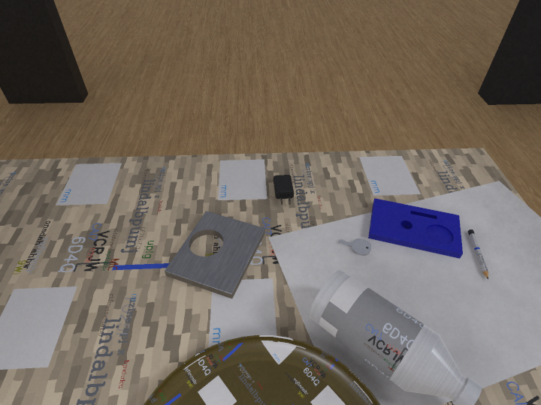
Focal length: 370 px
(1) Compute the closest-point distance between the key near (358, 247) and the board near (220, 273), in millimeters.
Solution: 108
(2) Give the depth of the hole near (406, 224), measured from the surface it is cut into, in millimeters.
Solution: 9
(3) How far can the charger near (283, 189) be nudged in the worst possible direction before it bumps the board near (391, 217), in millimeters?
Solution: 126
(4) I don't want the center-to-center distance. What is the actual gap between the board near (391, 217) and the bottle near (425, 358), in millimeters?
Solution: 106
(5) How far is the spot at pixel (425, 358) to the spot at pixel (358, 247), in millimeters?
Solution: 193
